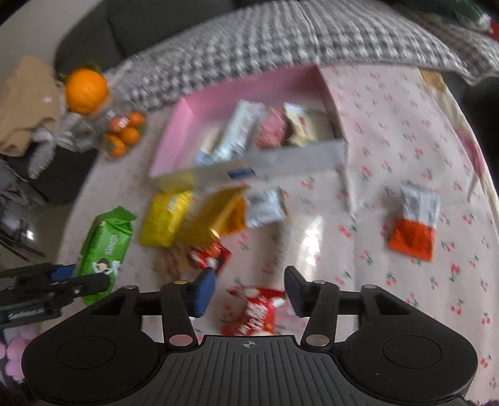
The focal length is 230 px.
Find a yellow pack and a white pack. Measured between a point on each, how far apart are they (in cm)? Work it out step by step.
Yellow pack: pixel (165, 218), depth ≈ 28.1 cm
White pack: pixel (265, 209), depth ≈ 23.8 cm
Offset in the image plane ≈ 12.3 cm
Depth offset = 28.1 − 23.8 = 4.3 cm
Straight-line distance = √(offset in the image plane² + depth offset²) = √(12.3² + 4.3²) = 13.0 cm
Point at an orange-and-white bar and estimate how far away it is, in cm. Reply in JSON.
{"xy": [414, 225], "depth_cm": 18.4}
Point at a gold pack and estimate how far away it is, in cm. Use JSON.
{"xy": [218, 215], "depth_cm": 23.4}
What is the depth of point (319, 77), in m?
0.295
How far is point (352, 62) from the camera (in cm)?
31.7
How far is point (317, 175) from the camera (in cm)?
25.8
